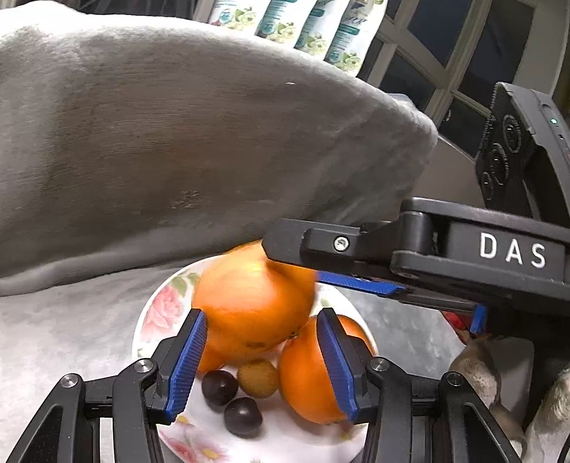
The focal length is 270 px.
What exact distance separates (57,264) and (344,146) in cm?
27.7

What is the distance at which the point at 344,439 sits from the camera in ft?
0.43

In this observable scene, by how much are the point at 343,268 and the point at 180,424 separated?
120 millimetres

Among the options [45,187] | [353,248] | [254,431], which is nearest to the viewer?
[353,248]

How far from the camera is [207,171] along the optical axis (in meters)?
0.19

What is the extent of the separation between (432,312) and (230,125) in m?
0.32

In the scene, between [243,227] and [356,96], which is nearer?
[356,96]

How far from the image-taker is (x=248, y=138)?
184mm

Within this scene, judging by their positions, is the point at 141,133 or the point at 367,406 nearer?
the point at 367,406

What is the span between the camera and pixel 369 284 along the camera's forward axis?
0.15m

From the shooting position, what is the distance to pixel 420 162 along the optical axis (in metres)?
0.33

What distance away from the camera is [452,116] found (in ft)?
4.86

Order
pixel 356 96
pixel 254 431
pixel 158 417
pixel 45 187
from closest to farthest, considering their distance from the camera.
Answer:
pixel 158 417
pixel 45 187
pixel 254 431
pixel 356 96

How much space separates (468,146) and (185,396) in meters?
1.98

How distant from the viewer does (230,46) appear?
132 millimetres

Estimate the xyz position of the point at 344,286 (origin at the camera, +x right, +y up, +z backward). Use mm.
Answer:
(37, -33, -155)

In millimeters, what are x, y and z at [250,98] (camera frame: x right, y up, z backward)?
(-22, 90, -161)

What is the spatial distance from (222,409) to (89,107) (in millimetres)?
197

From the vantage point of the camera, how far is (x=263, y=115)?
0.18 m

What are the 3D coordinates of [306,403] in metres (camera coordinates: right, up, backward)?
(0.014, -0.100, -0.131)

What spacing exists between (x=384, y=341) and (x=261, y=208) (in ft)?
0.59

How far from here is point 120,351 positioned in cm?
14.2

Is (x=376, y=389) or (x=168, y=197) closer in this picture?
(x=376, y=389)
